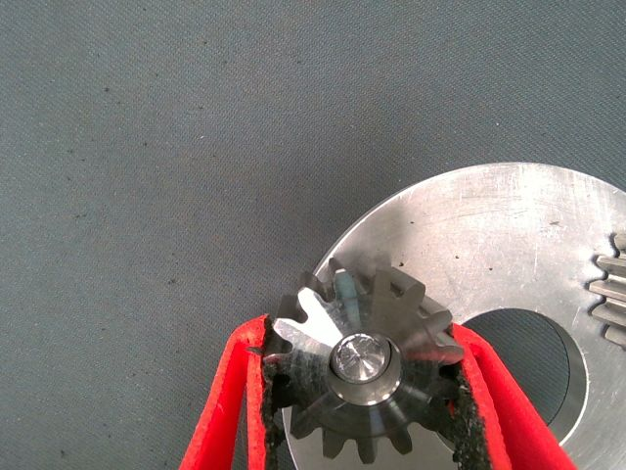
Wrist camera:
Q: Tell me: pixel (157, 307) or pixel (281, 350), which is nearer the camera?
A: Pixel (281, 350)
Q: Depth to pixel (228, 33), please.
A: 11.4 cm
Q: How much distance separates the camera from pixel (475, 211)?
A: 10.8 cm
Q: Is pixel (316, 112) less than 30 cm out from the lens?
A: Yes
